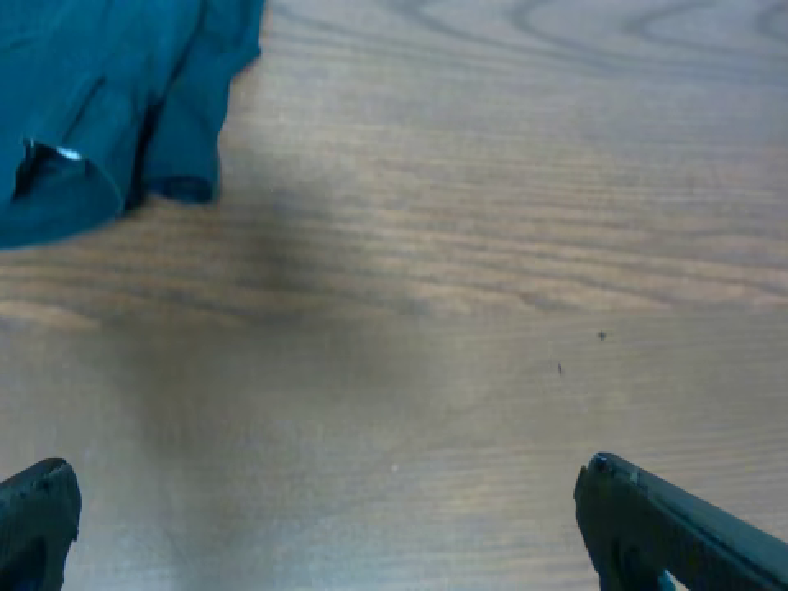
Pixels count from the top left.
(1) Tool tip moves 12 centimeters along its heading. Still short of the navy cloth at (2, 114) afterwards? Write 1 for yes and 0 for no.
Solution: 1
(2) Does the navy cloth lie left or right of the jaws? Tell me briefly.
Solution: I'd say left.
